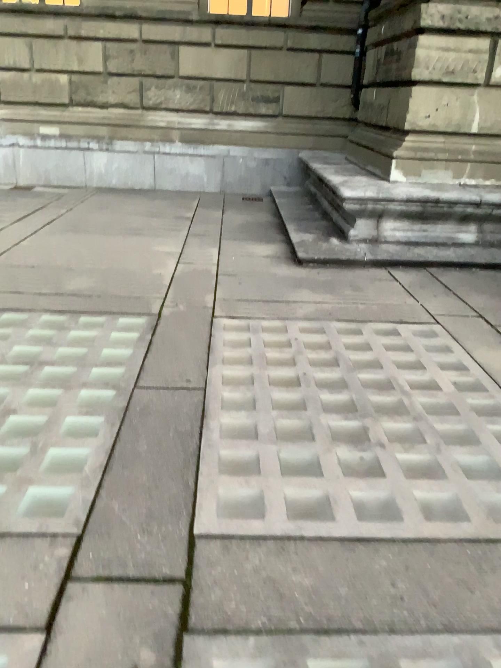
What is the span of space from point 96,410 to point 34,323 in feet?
4.19

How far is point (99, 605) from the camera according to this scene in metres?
1.71

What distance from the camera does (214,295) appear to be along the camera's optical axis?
4527mm

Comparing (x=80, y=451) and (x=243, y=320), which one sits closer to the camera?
(x=80, y=451)

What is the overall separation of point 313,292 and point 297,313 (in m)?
0.56

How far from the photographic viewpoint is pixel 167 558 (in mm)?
1910

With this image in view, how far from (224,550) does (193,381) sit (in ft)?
4.29

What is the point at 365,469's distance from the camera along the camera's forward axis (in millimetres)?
2436

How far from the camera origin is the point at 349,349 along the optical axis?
3.67m

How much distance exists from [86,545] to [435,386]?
2164 mm

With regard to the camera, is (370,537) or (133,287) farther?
(133,287)

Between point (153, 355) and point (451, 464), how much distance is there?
5.99 feet

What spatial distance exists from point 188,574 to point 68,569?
40 centimetres

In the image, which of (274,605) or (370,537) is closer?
(274,605)

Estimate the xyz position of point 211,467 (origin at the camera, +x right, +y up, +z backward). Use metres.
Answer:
(-0.17, -0.61, -2.41)

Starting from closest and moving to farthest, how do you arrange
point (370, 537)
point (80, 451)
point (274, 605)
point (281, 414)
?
point (274, 605), point (370, 537), point (80, 451), point (281, 414)

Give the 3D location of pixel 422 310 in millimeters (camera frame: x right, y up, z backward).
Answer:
(1376, 128, -4391)

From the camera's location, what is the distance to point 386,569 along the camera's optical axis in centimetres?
190

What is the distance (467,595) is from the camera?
180 cm

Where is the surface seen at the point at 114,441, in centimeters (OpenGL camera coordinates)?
(-62, -53, -254)

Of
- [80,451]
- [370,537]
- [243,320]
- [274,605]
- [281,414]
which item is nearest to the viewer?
[274,605]

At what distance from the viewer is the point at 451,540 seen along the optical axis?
2.05 meters

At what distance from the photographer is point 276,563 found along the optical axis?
190 cm
